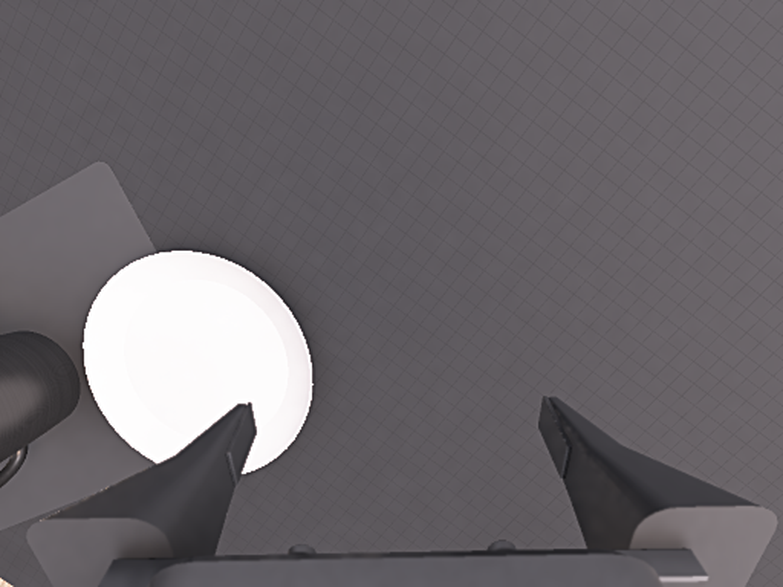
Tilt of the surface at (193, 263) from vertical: 58 degrees
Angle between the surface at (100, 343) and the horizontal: 32 degrees
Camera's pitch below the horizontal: 76 degrees
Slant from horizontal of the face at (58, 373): 86 degrees
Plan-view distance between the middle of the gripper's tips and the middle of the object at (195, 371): 19 cm
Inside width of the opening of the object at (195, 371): 18 cm
